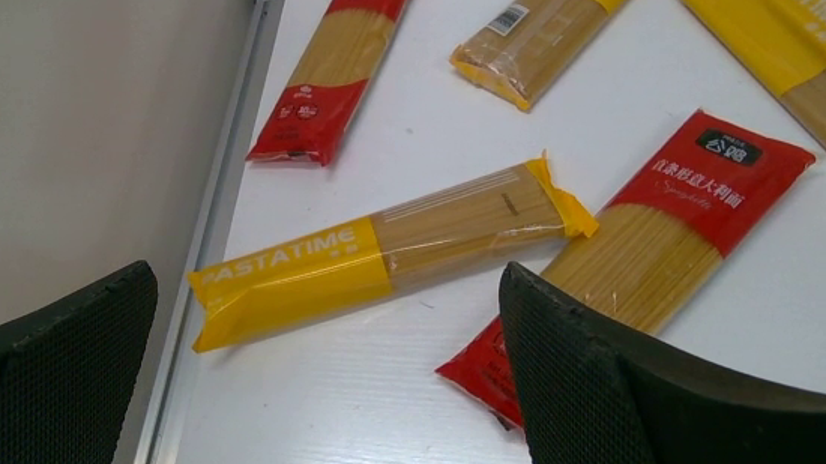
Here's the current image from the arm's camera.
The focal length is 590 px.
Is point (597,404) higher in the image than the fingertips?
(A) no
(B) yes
A

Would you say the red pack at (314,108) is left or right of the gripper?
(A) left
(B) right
A

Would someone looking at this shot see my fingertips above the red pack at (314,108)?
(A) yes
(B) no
B

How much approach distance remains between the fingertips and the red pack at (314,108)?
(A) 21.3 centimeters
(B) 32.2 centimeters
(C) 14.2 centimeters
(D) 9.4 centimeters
B

